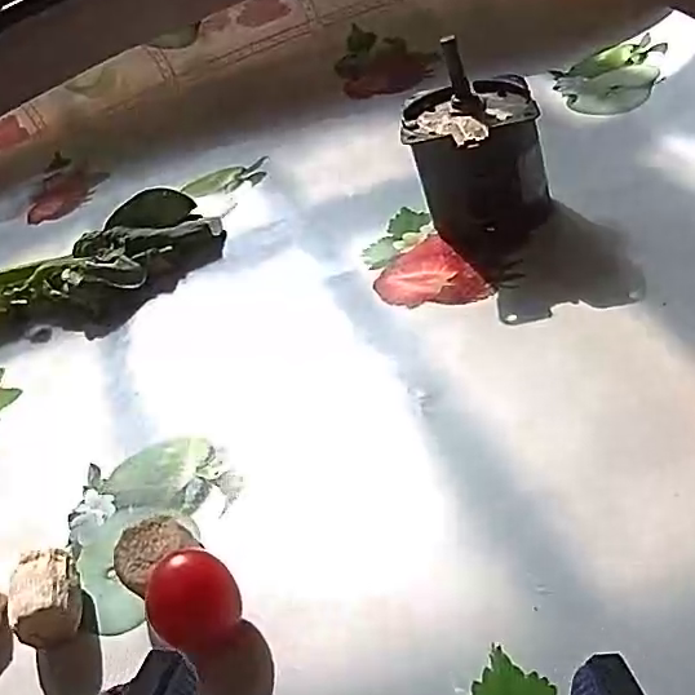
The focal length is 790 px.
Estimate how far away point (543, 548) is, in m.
0.232
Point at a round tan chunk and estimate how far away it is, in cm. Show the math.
Pixel: (145, 544)
Opposite edges: (118, 577), (179, 519)
Size in the image = √((179 − 118)² + (577 − 519)²) = 84 px
True size ≈ 2.8 cm
Depth = focal length × true size ÷ size in the image = 790 × 2.8 ÷ 84 = 26.3 cm
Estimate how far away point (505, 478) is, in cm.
25.4
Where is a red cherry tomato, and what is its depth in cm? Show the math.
Pixel: (195, 602)
Opposite edges: (172, 554), (211, 646)
Size in the image = √((211 − 172)² + (646 − 554)²) = 100 px
True size ≈ 3.0 cm
Depth = focal length × true size ÷ size in the image = 790 × 3.0 ÷ 100 = 23.7 cm
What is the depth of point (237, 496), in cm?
28.3
